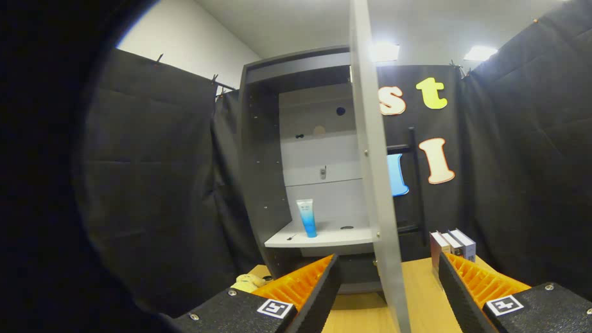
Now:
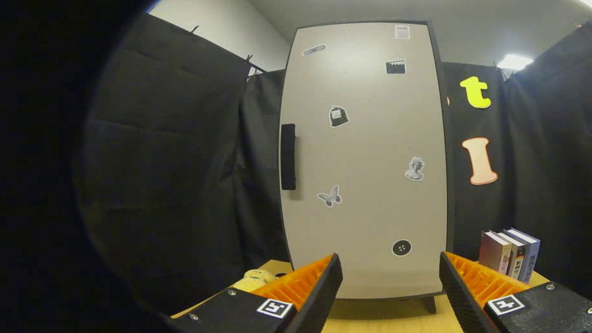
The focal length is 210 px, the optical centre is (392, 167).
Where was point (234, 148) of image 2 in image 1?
[211, 168]
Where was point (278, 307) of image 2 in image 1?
on the gripper
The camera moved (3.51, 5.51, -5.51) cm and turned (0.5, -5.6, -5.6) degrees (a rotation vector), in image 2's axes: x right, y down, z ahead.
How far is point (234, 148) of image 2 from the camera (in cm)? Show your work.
Match in image 1: (211, 168)
Lens distortion: too large to triangulate
Depth ≈ 107.8 cm
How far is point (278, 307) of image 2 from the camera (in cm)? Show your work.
Match in image 1: it moves with the camera, so can't triangulate
Depth ≈ 6.1 cm
